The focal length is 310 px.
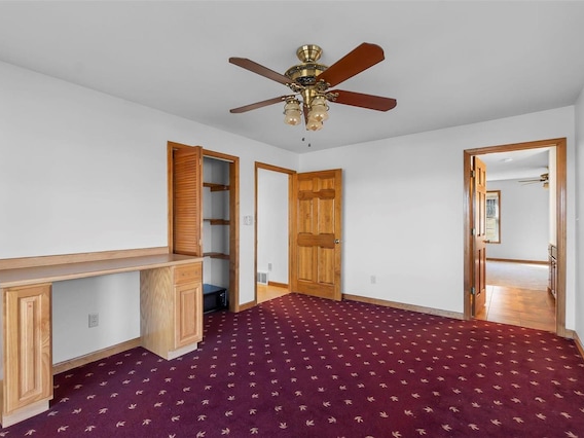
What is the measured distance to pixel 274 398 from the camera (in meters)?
2.24

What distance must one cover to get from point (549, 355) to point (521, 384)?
81 cm

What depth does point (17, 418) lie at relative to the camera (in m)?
2.03

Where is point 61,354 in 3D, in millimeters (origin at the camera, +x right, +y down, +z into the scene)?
(-1958, 1148, 2719)

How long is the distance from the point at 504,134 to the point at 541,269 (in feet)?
19.9

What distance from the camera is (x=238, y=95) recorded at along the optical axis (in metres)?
2.99

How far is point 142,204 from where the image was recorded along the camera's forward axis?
3.28m

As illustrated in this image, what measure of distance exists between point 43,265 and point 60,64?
1.59 metres

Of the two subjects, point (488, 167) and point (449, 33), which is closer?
point (449, 33)

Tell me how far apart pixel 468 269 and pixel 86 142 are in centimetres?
438

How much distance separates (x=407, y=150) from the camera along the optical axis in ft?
14.4

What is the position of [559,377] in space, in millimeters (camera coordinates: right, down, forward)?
(2148, 1273, 2472)

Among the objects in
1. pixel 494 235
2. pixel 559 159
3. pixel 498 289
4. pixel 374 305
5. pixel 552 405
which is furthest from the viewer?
pixel 494 235

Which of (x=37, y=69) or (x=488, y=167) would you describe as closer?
(x=37, y=69)

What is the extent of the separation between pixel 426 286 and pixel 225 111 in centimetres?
338

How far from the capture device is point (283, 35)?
2.03 m

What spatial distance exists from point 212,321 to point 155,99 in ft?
8.55

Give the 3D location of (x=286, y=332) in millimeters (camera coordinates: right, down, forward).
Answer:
(-61, 1269, 3516)

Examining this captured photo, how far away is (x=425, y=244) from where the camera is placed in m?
4.25

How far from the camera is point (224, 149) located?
4202mm

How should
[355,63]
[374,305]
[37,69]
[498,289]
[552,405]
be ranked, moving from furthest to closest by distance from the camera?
[498,289] > [374,305] > [37,69] > [552,405] > [355,63]

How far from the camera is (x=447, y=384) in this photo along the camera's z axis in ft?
7.87

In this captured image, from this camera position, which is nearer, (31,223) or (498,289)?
(31,223)
